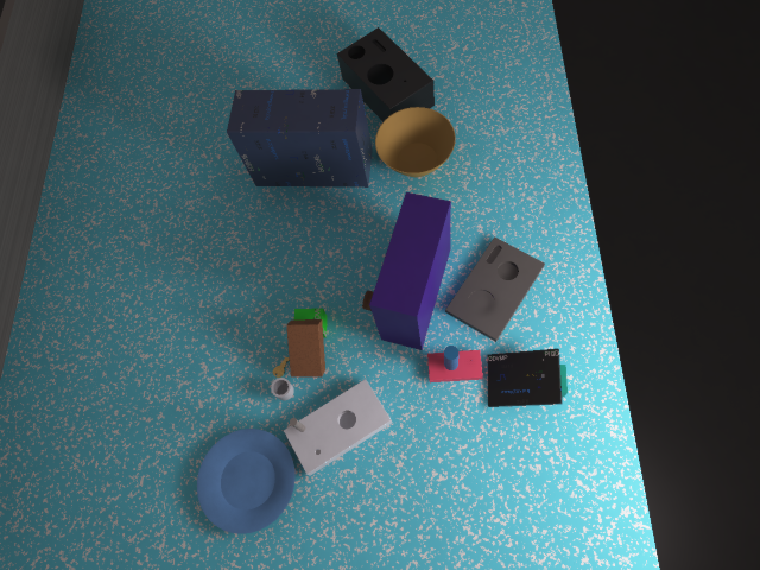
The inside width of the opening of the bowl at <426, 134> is 13.8 centimetres.
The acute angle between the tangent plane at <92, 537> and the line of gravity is 90°.
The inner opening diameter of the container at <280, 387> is 2.5 centimetres.
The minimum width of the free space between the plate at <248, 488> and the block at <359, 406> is 0.8 centimetres.
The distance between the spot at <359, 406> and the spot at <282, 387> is 13.7 centimetres.
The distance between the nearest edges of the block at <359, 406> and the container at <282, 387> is 4.5 centimetres.
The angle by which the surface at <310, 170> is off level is 90°.
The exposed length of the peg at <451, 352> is 6.3 centimetres.
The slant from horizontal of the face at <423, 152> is 0°.
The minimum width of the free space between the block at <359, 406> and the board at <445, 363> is 8.4 centimetres.
